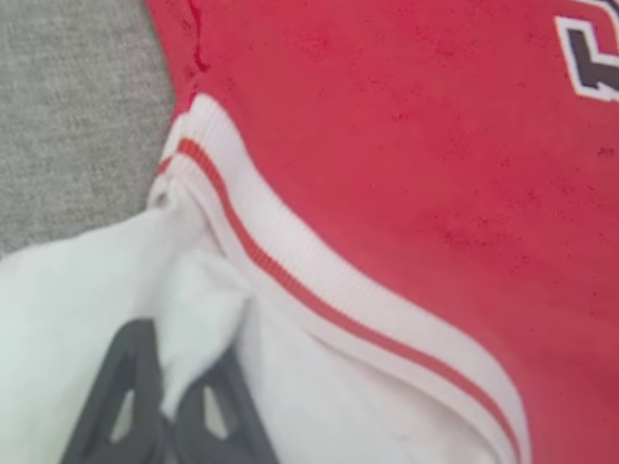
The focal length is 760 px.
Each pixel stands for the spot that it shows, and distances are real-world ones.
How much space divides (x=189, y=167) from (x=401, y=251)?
47 millimetres

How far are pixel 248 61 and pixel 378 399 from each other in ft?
0.254

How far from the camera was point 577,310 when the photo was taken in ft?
0.567

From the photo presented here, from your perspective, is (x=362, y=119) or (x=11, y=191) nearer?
(x=11, y=191)

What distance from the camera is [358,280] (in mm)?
158

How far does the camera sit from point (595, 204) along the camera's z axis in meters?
0.184

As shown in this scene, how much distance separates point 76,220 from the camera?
14.5 centimetres

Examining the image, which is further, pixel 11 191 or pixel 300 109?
pixel 300 109

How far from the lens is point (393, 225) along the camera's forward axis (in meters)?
0.165

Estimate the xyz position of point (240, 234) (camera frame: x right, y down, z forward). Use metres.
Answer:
(-0.014, 0.000, 0.152)

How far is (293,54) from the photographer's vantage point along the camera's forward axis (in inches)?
6.81

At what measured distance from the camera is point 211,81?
0.534 feet

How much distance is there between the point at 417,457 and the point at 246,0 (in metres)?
0.104

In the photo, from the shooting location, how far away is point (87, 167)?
15.0 centimetres

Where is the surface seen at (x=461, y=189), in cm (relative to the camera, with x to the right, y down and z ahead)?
(3.3, -0.9, 17.3)

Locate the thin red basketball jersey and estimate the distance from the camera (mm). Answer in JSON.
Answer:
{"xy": [448, 220], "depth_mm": 169}
